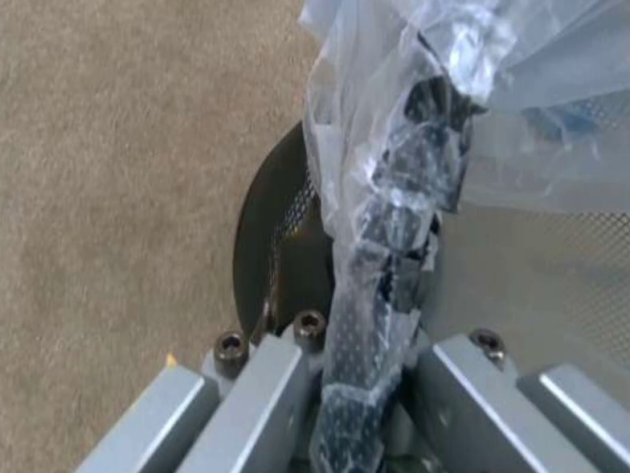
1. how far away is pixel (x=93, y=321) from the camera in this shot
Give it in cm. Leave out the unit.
35
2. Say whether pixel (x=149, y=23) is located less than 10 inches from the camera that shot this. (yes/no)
no
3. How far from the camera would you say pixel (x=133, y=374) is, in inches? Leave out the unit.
14
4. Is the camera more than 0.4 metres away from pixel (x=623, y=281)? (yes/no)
no
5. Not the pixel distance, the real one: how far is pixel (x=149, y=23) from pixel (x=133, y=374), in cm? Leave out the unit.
26
